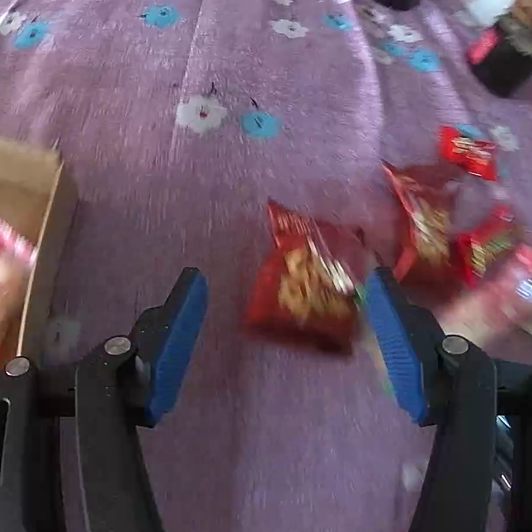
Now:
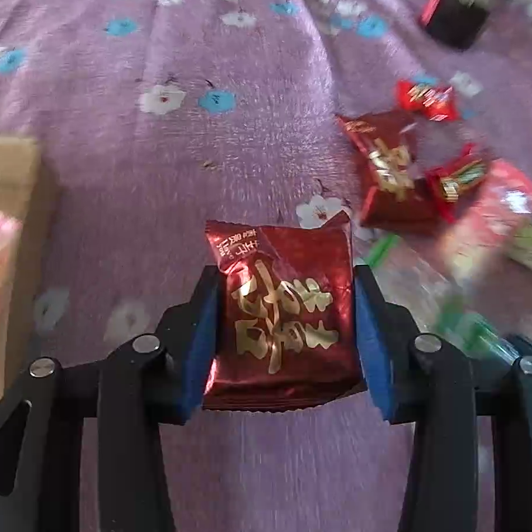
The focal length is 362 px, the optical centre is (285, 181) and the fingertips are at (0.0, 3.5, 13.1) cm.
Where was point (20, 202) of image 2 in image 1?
[35, 214]
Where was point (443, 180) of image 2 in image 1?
[473, 245]
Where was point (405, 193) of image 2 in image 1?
[439, 259]
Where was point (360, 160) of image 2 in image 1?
[400, 216]
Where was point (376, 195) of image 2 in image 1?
[411, 259]
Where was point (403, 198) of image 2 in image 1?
[437, 264]
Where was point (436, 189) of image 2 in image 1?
[466, 254]
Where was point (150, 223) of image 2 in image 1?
[178, 255]
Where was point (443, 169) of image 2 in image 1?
[474, 232]
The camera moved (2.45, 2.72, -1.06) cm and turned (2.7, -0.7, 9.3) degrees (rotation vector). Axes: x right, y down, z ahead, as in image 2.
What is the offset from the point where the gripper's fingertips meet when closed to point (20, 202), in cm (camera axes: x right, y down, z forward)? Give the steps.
Same point in image 1: (35, 214)
Lens distortion: too large to triangulate
Estimated depth ≈ 11.4 cm
Right of the camera ≈ -10.4 cm
Down from the camera ≈ 0.8 cm
Offset = (right, down, depth) − fingertips = (-10.4, 0.8, 11.4) − (0.0, 3.5, 13.1) = (-10.4, -2.7, -1.7) cm
Between the fingers? no
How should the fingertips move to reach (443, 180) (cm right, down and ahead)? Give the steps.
Same point in image 1: (473, 245)
Lens distortion: too large to triangulate
Estimated depth ≈ 18.7 cm
Right of the camera ≈ 8.8 cm
Down from the camera ≈ -0.1 cm
Offset = (right, down, depth) − fingertips = (8.8, -0.1, 18.7) − (0.0, 3.5, 13.1) = (8.8, -3.6, 5.6) cm
Between the fingers? no
